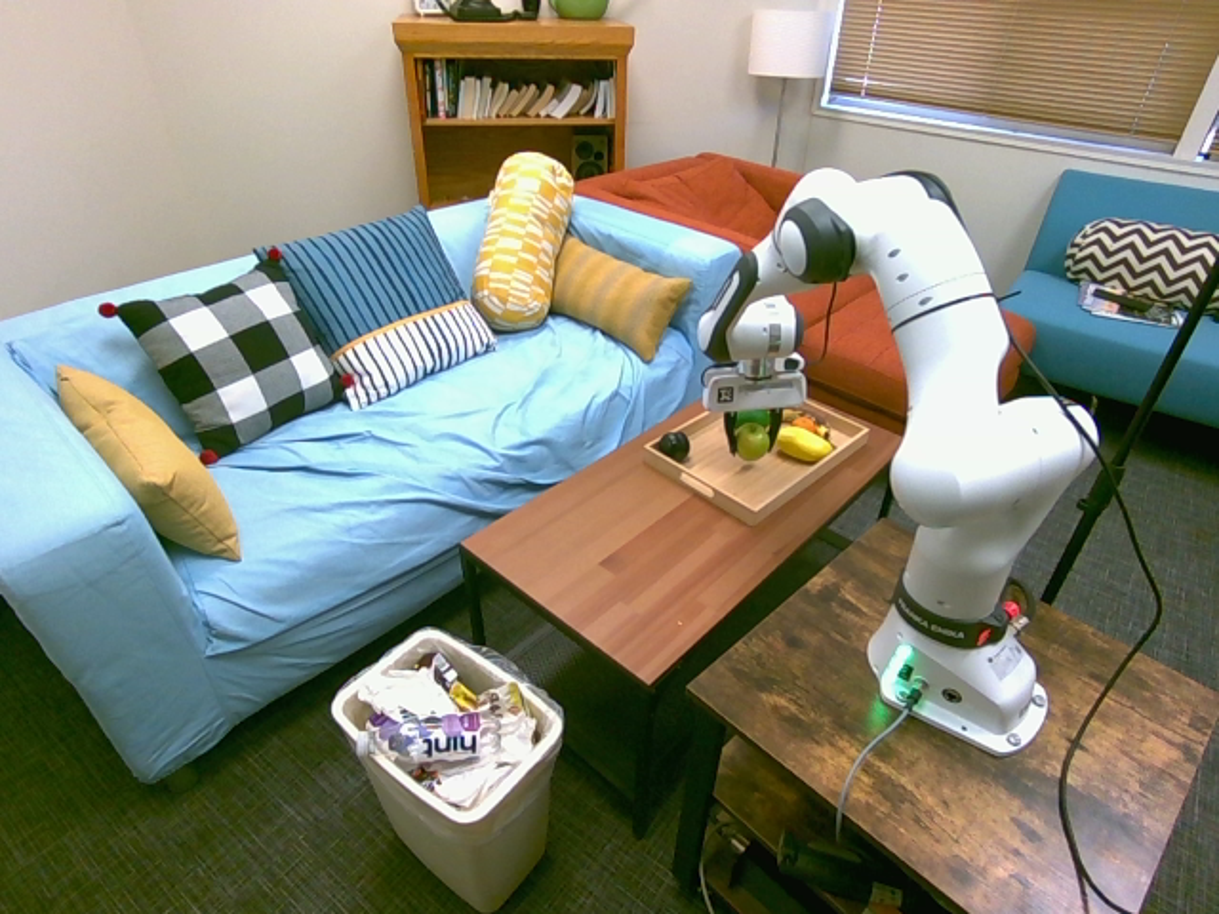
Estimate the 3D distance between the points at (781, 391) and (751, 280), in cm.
36.1
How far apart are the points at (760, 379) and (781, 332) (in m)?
0.158
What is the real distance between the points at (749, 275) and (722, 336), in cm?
13.8
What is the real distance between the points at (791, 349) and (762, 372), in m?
0.110
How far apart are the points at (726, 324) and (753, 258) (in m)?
0.130
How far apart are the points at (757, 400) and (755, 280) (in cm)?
36.2
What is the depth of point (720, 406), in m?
1.441
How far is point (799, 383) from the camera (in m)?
1.443
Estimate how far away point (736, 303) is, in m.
1.183
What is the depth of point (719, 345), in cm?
126.6
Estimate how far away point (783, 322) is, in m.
1.271
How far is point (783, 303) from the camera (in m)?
1.291
